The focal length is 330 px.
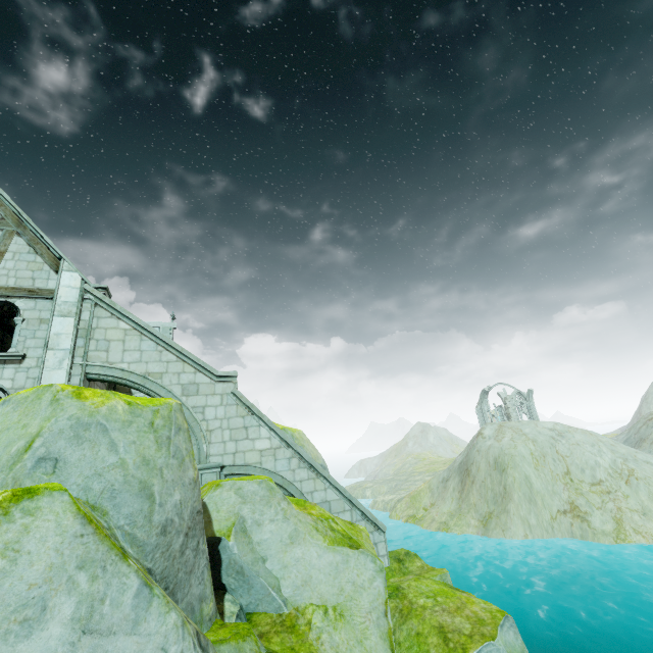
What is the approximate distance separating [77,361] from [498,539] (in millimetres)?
31338

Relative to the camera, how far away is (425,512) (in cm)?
3428

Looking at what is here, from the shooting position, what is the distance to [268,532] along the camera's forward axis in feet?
26.1

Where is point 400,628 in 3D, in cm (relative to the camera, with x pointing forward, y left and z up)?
(741, -168, -684)

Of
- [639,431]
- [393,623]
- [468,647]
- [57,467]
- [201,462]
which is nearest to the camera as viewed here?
[57,467]

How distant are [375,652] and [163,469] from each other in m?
5.98

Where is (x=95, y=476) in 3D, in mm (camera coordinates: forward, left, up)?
(4219, 2986, -1945)

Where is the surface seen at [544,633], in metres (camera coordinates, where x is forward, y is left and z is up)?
(19.41, -12.95, -18.22)

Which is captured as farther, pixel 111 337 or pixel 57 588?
pixel 111 337

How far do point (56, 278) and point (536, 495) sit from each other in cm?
3412

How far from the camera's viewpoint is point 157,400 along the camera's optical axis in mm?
5656

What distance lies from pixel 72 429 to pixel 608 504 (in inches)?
1342

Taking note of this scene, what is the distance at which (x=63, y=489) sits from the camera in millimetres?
3270

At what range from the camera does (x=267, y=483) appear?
8789 millimetres

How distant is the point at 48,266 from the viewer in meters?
10.6

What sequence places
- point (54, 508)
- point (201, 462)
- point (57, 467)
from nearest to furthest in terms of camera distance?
point (54, 508) → point (57, 467) → point (201, 462)

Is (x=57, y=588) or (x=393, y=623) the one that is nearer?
(x=57, y=588)

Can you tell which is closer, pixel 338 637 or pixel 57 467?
pixel 57 467

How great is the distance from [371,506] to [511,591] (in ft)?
77.6

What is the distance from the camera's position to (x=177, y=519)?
4719 mm

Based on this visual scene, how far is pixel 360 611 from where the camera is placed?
7.23m

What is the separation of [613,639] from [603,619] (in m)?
0.87

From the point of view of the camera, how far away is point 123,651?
2.92 metres
